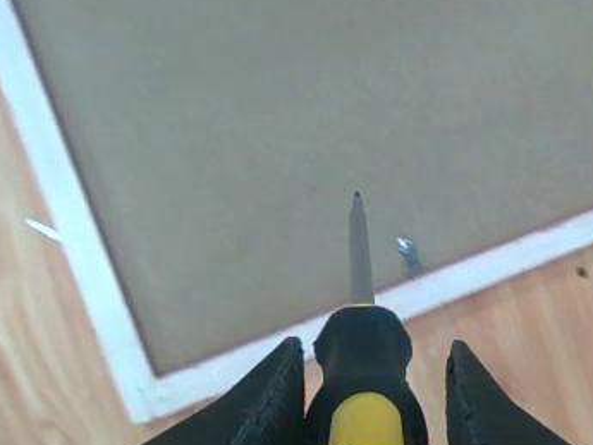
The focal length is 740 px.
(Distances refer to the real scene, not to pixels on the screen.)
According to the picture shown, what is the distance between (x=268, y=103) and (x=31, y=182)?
0.322ft

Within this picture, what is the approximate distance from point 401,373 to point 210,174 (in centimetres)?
19.7

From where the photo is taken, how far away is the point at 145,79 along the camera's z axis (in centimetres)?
30.8

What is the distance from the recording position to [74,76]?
0.305m

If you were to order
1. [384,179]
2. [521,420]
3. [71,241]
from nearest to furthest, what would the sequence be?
1. [521,420]
2. [71,241]
3. [384,179]

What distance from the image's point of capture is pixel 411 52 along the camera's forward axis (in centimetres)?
32.5

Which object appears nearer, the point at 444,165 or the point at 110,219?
the point at 110,219

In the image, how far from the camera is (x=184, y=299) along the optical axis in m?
0.306

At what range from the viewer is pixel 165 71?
1.016 ft

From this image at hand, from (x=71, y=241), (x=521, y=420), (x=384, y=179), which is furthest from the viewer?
(x=384, y=179)

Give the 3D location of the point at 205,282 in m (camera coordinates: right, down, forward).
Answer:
(-0.036, 0.025, 0.308)

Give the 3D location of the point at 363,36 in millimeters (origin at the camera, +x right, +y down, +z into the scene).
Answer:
(30, -80, 322)

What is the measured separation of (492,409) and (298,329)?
0.699 ft

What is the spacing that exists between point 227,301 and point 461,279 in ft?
0.332

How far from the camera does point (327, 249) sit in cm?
31.5

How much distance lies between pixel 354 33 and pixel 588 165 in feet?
0.411

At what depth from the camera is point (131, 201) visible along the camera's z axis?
0.306 metres

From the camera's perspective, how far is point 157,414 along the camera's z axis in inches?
11.58

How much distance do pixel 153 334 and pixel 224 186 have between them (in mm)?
66

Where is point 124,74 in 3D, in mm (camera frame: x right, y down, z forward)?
(-66, -58, 307)

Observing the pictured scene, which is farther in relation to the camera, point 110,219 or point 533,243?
point 533,243

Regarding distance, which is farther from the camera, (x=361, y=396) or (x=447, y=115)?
(x=447, y=115)

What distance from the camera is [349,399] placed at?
0.116 meters
